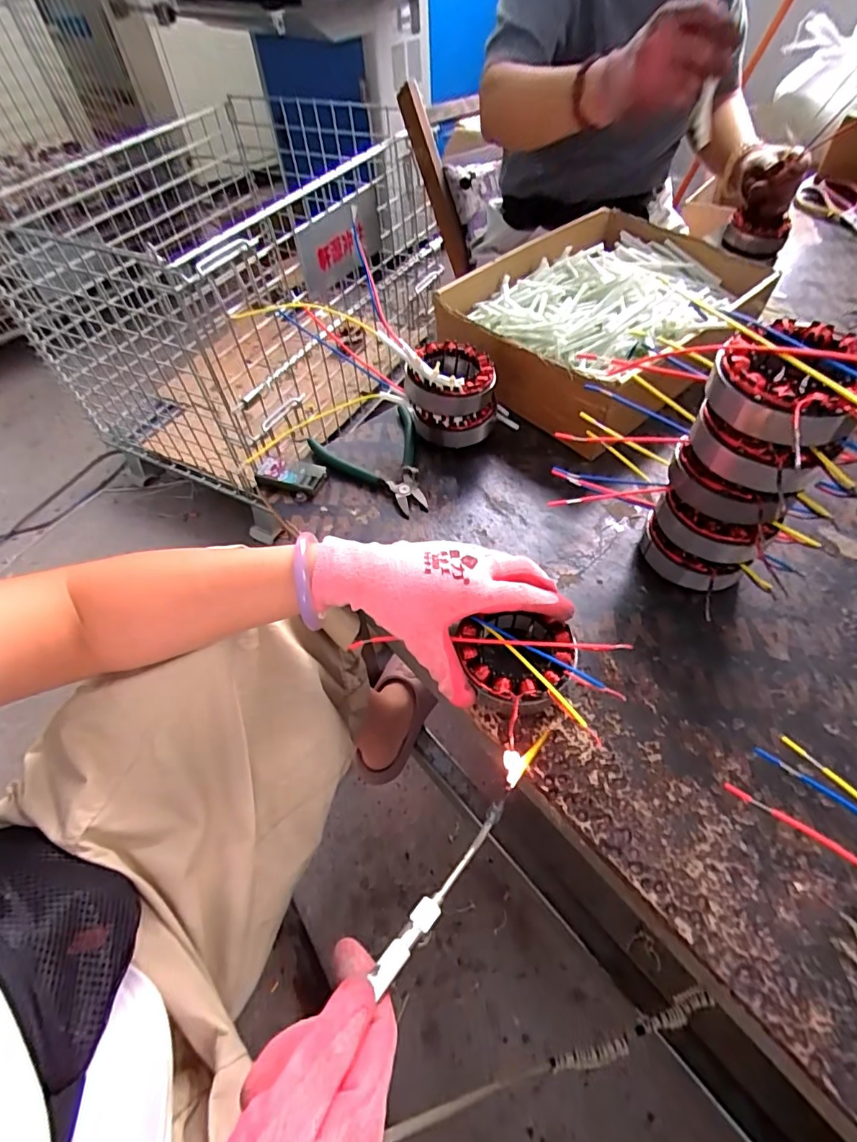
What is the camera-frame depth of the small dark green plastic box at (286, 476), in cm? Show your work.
Edges: (255, 469), (324, 481)
Real span across the view: about 7.2 cm
Apparent span = sqrt((324 - 255)^2 + (481 - 469)^2) = 70 px
Focal length: about 510 px
Depth = focal length * real span / apparent span = 510 * 7.2 / 70 = 52.5 cm
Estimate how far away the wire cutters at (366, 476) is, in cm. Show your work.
Edges: (308, 439), (427, 509)
Real span across the view: about 14.3 cm
Apparent span = sqrt((427 - 308)^2 + (509 - 439)^2) = 138 px
Depth = focal length * real span / apparent span = 510 * 14.3 / 138 = 52.8 cm
